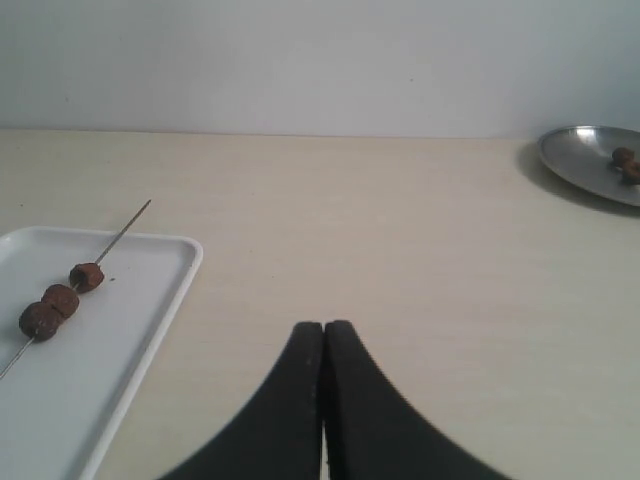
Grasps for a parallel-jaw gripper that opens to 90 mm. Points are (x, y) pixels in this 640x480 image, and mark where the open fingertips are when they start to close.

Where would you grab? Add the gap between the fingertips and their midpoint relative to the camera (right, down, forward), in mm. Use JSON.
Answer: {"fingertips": [[20, 308], [90, 334]], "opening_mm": 68, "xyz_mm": [-194, 74, 366]}

